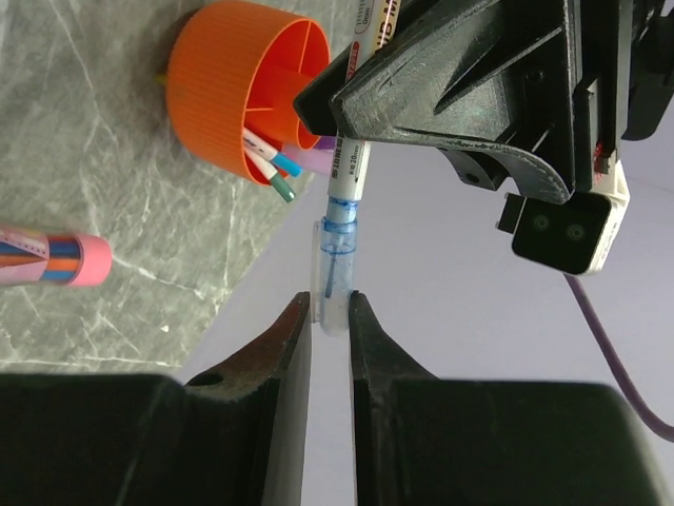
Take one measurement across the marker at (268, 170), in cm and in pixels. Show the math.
Real size ≈ 6.2 cm
Edges: (250, 148), (292, 199)
Apparent size = √((292 − 250)² + (199 − 148)²) = 66 px
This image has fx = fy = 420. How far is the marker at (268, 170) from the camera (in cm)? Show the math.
Distance = focal length × real size / apparent size = 420 × 6.2 / 66 = 39.5 cm
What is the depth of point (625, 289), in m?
0.590
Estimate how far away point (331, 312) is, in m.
0.145
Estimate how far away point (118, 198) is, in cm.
36.6
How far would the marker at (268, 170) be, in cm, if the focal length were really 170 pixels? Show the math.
Distance = focal length × real size / apparent size = 170 × 6.2 / 66 = 16.0 cm
